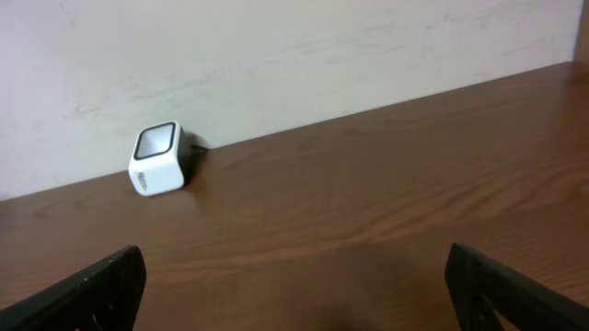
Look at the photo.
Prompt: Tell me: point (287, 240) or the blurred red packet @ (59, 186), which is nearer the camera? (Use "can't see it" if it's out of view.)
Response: can't see it

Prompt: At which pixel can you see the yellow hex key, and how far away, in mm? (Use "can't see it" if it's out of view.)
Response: can't see it

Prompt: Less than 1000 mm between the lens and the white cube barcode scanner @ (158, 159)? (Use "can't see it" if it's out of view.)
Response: yes

